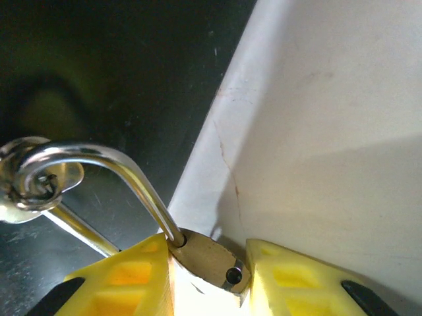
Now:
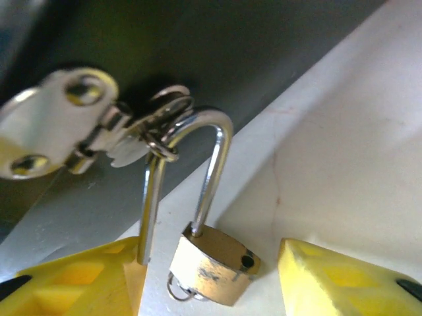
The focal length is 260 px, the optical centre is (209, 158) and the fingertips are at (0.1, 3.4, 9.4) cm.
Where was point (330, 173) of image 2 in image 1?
[273, 151]
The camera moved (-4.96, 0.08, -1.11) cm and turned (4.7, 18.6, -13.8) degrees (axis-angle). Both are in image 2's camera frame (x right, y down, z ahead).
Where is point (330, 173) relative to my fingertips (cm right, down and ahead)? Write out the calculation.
Match in image 1: (273, 151)
Lens distortion: small
Without the rotation = (273, 151) rotated by (-4.7, -18.6, 13.8) degrees = (185, 177)
Parallax in x = 185 − 330 = -145 px
Pixels from centre = 185 − 209 = -24 px
Depth = (focal length × move right − pixels from centre × move ahead) ÷ parallax = (260 × (-4.96) − (-24) × (-1.11)) ÷ (-145) = (-1289.6 − 26.64) ÷ (-145) = -1316.24 ÷ (-145) = 9.1 cm
Right of the camera = (x − centre x) × depth ÷ focal length = (330 − 209) × 9.1 ÷ 260 = 4.2 cm
Down from the camera = (y − centre y) × depth ÷ focal length = (173 − 158) × 9.1 ÷ 260 = 0.5 cm
From the fingertips = (right, down, depth) − fingertips = (4.2, 0.5, 9.1) − (0.1, 3.4, 9.4) = (4.1, -2.9, -0.3) cm
Is that point where the fingertips would close? no
